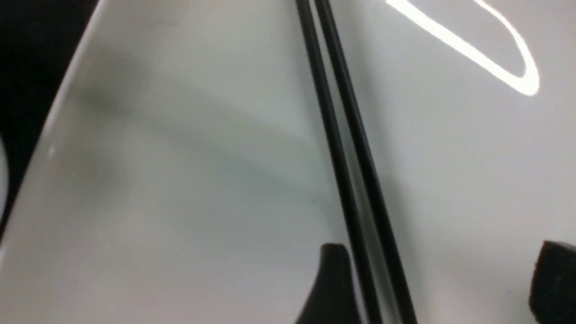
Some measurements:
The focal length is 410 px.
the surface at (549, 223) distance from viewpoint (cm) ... 19.8
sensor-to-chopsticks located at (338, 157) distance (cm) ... 17.4
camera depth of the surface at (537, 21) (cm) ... 16.7
